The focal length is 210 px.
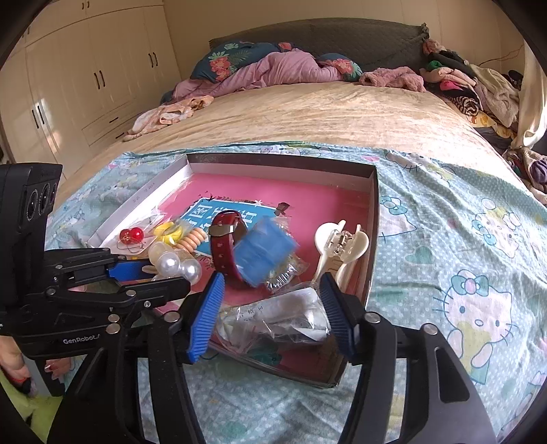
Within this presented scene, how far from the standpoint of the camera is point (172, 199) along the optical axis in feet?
0.963

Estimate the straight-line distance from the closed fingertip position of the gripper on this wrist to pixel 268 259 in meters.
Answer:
0.019

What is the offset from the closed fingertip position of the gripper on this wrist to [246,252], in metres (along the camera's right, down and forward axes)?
(-0.018, -0.017, 0.015)

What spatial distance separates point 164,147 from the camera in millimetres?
529

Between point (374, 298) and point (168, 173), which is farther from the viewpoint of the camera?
point (168, 173)

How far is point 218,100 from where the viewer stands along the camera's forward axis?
42.04 inches

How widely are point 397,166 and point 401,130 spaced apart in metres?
0.218

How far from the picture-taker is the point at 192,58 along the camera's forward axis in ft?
6.316

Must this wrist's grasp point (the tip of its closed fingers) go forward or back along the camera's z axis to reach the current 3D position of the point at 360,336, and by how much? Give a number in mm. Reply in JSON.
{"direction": "back", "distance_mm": 61}

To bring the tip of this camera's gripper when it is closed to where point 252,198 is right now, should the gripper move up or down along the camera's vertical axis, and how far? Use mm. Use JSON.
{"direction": "up", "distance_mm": 69}

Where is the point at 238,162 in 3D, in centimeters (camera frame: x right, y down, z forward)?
(-4.8, -9.2, 29.7)

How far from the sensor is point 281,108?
61.6 cm

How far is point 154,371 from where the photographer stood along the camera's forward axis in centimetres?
4.6

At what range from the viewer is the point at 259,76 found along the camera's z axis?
3.793ft

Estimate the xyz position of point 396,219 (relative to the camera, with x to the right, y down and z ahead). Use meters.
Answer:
(0.135, -0.005, 0.199)

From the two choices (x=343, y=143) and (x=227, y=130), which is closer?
(x=343, y=143)

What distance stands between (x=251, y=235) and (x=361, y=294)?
8.6cm

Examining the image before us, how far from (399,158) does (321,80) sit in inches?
45.05

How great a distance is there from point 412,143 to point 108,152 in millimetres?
1238

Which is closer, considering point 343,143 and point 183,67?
point 343,143

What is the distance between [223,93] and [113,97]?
57.35 inches

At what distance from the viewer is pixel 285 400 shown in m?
0.105

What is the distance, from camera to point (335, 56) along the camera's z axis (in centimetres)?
100.6

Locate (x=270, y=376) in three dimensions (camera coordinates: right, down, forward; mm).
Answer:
(0, 106, 118)

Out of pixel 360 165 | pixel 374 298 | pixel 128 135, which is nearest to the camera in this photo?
pixel 374 298

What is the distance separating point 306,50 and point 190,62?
1.619 meters

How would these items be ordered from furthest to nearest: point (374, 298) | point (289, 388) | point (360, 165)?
point (360, 165) → point (374, 298) → point (289, 388)
